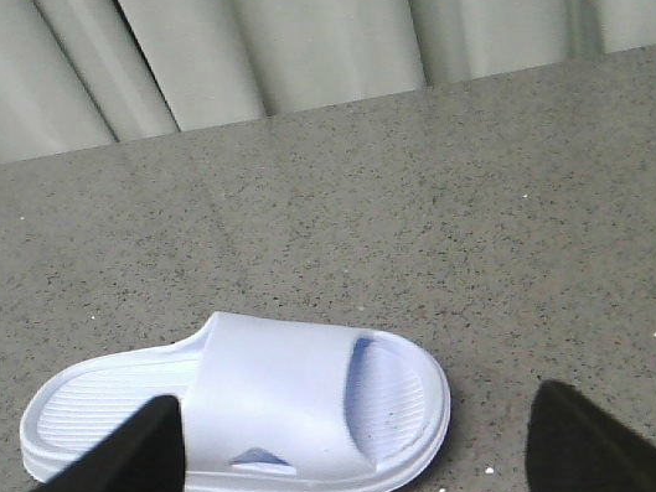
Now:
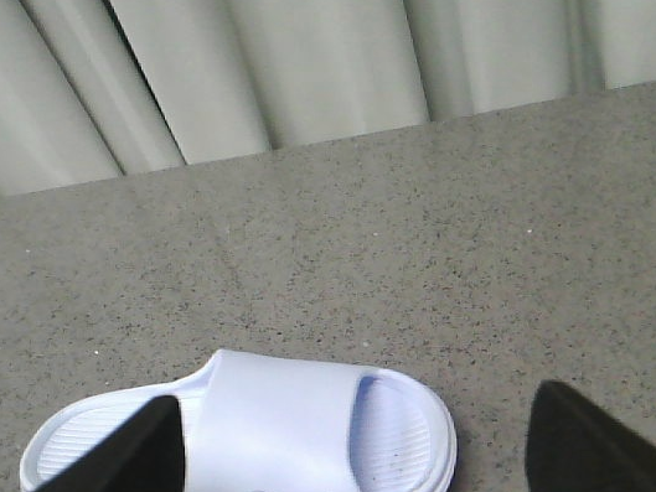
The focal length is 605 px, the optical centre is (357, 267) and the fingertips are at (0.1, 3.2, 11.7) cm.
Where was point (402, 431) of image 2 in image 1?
[397, 390]
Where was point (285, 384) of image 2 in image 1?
[282, 345]
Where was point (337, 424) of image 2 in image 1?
[333, 384]
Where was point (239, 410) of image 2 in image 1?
[236, 370]
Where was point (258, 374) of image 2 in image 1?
[254, 336]
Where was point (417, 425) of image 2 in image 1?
[412, 385]
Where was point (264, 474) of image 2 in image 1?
[261, 431]
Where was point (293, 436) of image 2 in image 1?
[289, 395]
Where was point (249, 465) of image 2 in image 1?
[247, 423]
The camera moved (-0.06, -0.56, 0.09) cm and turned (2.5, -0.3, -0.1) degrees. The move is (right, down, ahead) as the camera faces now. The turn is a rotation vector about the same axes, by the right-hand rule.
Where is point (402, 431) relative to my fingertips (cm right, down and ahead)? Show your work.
In image 1: (397, 390)
Lens distortion: small, but the point shifts too little to triangulate reliably
Depth ≈ 30.5 cm
Right of the camera = (x - centre x) * depth / focal length = (402 - 357) * 30.5 / 605 = 2.3 cm
Down from the camera = (y - centre y) * depth / focal length = (431 - 267) * 30.5 / 605 = 8.3 cm
From the fingertips = (right, down, depth) - fingertips = (2.3, 8.3, 30.5) - (0.1, 3.2, 11.7) = (2.2, 5.1, 18.8) cm
Between the fingers? no
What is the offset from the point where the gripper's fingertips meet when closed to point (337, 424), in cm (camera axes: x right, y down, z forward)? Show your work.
In image 1: (333, 384)
Lens distortion: small
Without the rotation = (333, 384) rotated by (-2.5, 0.3, 0.1) degrees = (336, 412)
Shift in y = 412 - 424 = -12 px
Pixels from centre = 412 - 267 = 145 px
Depth = (focal length * move down - pixels from centre * move ahead) / shift = (605 * (-0.56) - 145 * 0.09) / (-12) = (-338.8 - 13.05) / (-12) = -351.85 / (-12) = 29.3 cm
Right of the camera = (x - centre x) * depth / focal length = (337 - 357) * 29.3 / 605 = -1.0 cm
Down from the camera = (y - centre y) * depth / focal length = (424 - 267) * 29.3 / 605 = 7.6 cm
From the fingertips = (right, down, depth) - fingertips = (-1.0, 7.6, 29.3) - (0.1, 3.2, 11.7) = (-1.1, 4.4, 17.6) cm
Between the fingers? no
